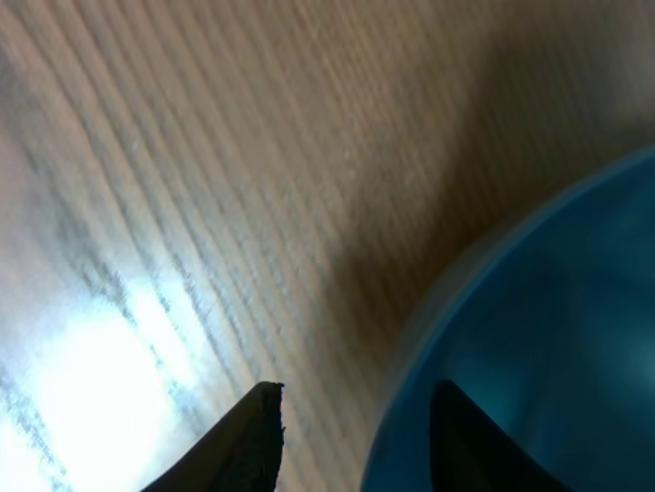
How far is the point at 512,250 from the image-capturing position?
0.449ft

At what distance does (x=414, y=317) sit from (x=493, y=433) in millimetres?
76

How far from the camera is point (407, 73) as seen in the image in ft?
0.455

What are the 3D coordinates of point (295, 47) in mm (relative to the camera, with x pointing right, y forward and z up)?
(-10, 136, 61)

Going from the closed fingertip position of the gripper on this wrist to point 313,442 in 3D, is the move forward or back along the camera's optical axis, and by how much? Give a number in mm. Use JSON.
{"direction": "forward", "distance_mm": 48}

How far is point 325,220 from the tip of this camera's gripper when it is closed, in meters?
0.061

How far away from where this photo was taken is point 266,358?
14.1cm

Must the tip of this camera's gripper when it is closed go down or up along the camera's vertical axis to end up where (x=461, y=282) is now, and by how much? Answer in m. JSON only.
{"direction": "up", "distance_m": 0.023}

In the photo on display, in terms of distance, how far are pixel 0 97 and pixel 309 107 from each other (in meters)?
0.089

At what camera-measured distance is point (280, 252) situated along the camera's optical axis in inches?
5.48

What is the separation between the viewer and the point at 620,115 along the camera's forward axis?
0.144 meters

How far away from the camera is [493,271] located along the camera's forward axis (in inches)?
5.40

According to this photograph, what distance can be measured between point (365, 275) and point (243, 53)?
0.254 ft

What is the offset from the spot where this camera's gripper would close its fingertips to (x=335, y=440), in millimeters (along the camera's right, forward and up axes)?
(-1, 49, -29)

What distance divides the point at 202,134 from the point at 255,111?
0.69 inches

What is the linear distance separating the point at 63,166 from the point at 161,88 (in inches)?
1.46

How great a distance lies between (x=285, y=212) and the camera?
139 mm

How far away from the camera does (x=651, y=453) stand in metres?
0.148

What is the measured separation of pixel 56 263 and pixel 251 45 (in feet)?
0.288

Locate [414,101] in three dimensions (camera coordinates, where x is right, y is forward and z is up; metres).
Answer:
(0.028, 0.139, 0.046)

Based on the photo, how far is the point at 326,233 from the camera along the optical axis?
0.140 m

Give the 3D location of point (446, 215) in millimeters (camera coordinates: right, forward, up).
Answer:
(39, 142, 10)
